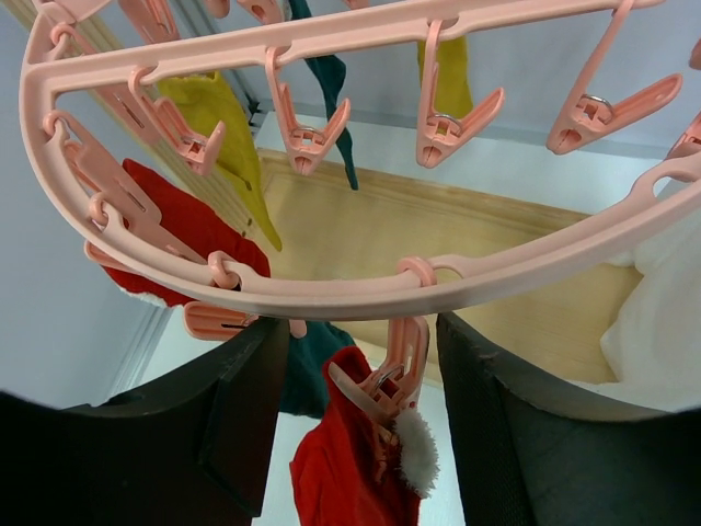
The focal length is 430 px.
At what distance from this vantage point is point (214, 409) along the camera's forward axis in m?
0.08

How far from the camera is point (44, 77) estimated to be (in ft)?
0.47

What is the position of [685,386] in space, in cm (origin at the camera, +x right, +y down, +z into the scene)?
(19.0, 7.1, 24.5)

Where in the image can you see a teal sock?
[331, 100]

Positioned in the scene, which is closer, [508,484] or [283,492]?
[508,484]

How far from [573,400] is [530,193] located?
55.0cm

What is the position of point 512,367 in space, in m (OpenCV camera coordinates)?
(0.034, 0.023, 0.092)

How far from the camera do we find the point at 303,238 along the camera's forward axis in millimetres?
601

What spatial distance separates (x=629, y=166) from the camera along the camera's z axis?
1.843 ft

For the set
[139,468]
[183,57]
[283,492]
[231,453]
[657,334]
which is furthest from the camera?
[283,492]

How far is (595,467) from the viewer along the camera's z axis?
52 mm

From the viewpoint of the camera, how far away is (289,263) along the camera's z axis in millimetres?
589

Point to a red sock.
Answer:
[180,236]

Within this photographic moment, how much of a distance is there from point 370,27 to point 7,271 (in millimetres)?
506

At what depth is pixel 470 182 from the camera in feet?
1.96

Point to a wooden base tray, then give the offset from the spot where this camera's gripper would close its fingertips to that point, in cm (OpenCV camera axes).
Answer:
(482, 208), offset (15.7, -8.8, 38.6)

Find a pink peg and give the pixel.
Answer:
(401,362)

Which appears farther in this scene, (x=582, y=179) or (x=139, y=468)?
(x=582, y=179)

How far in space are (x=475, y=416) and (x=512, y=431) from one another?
25mm

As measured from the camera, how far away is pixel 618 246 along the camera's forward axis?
102 mm

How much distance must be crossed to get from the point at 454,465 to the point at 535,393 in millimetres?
433
